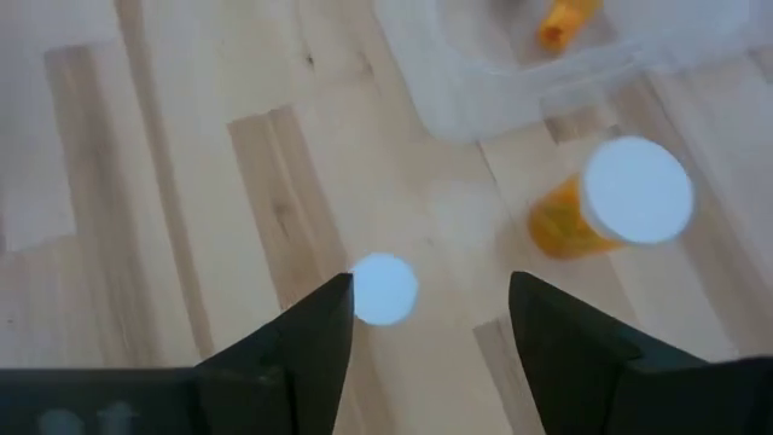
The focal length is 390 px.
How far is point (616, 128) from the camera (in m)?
0.24
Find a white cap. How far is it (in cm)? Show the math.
Position in the image: (637, 186)
Endpoints: (582, 175), (692, 206)
Apparent size = √((692 - 582)² + (206 - 175)²) = 114 px
Actual size ≈ 4.4 cm
Distance from the camera = focal length · actual size / apparent size = 390 · 4.4 / 114 = 15.1 cm
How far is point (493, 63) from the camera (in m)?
0.24
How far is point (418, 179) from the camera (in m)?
0.22
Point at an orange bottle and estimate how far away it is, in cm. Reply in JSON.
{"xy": [557, 24], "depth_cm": 22.9}
